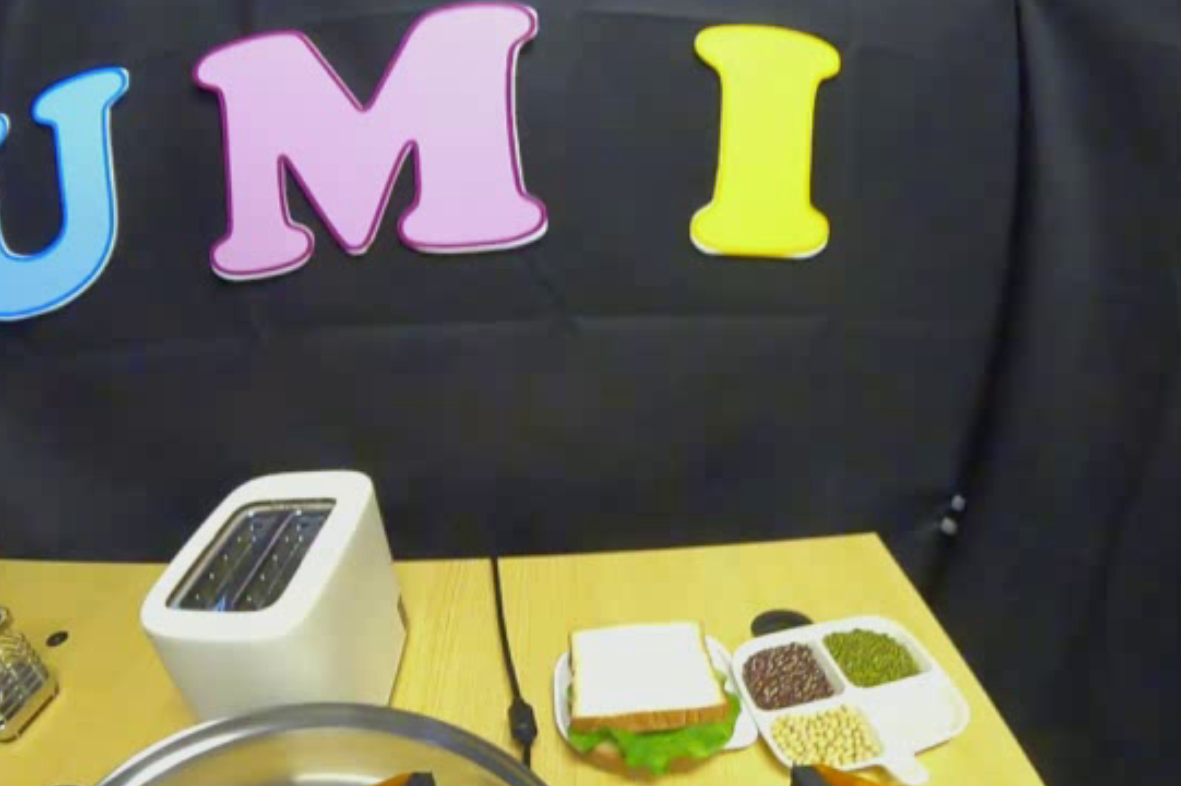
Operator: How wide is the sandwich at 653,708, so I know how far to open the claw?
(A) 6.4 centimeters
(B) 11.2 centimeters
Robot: (B) 11.2 centimeters
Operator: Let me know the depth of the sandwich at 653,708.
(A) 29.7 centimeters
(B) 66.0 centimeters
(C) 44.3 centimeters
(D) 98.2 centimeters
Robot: (C) 44.3 centimeters
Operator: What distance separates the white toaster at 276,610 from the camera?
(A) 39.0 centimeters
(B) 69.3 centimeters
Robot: (A) 39.0 centimeters
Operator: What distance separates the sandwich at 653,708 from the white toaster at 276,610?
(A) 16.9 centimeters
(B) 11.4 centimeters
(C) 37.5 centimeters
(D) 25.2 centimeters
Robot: (D) 25.2 centimeters
